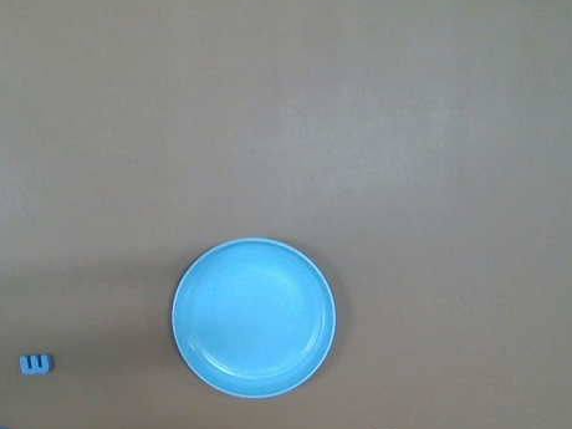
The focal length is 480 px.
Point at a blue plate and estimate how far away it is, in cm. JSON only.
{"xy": [253, 310], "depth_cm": 59.9}
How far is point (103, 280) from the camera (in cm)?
60.4
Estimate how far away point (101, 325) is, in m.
0.61
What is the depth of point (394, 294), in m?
0.59
